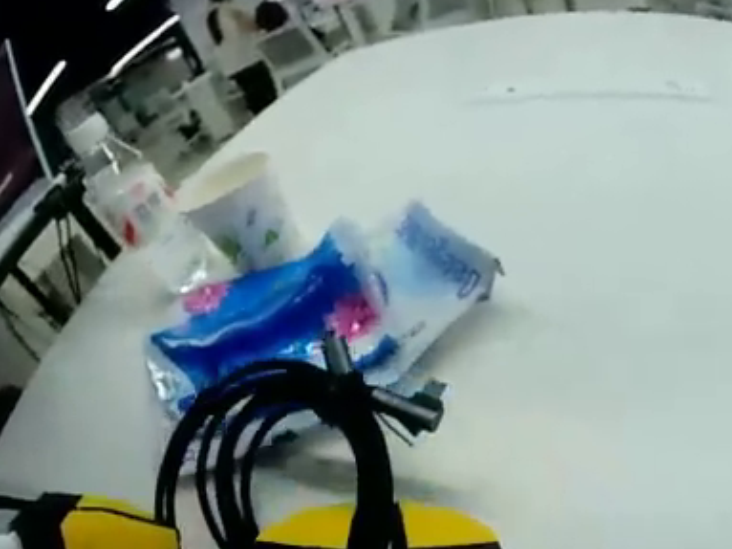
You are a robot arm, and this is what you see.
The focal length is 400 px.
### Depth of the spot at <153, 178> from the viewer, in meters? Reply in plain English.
The estimated depth of the spot at <153, 178> from the camera is 0.298 m.

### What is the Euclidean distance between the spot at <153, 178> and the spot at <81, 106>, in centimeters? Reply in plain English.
Measured in 3D, the distance from the spot at <153, 178> to the spot at <81, 106> is 538.0 cm.

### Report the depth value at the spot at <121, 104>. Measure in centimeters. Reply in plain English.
The spot at <121, 104> sits 404.5 cm from the camera.

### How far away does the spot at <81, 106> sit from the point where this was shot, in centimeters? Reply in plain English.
The z-distance from the camera to the spot at <81, 106> is 387.4 cm.

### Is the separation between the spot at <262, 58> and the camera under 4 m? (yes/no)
yes

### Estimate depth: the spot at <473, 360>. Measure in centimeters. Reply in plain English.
The camera sees the spot at <473, 360> at a depth of 18.8 cm.

